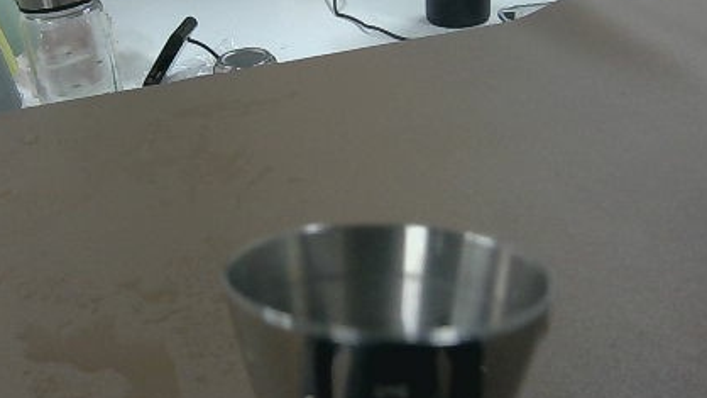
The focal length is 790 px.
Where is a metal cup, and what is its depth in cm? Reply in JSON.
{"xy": [388, 337], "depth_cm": 17.2}
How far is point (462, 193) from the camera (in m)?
0.367
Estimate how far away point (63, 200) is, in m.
0.396
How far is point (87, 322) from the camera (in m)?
0.311
